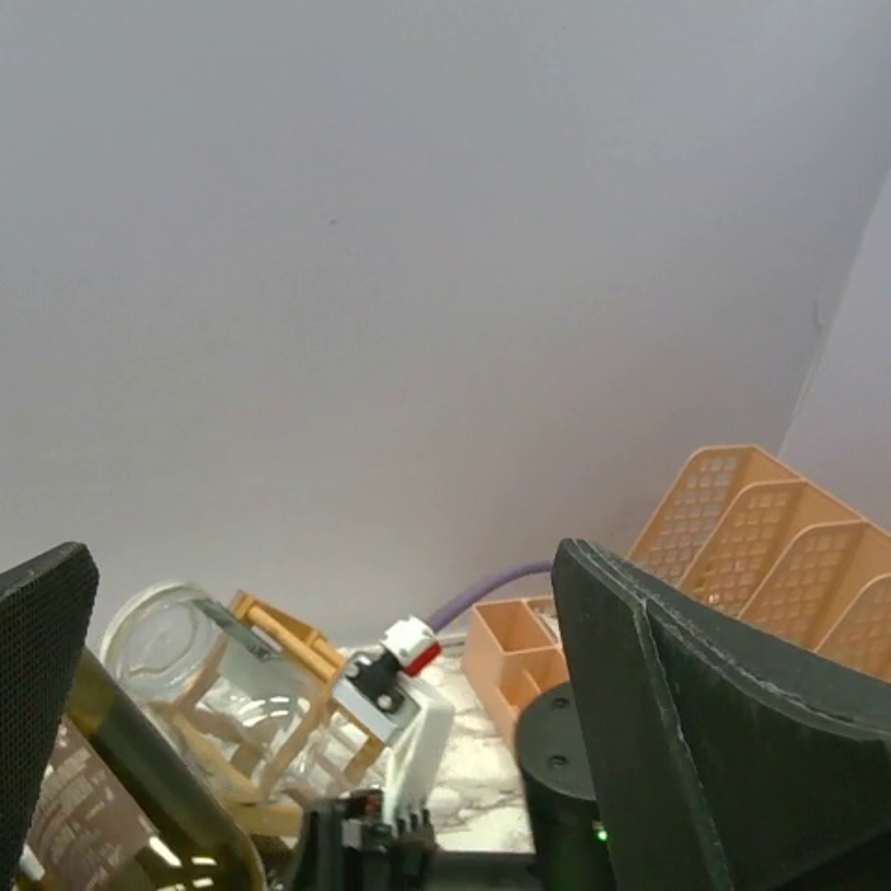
The fingertips would draw even with the wine bottle seen at (132, 830) after a forward move of 1.3 cm.
With respect to the gripper tips, the lateral displacement of the wine bottle seen at (132, 830) is 8.8 cm to the left.
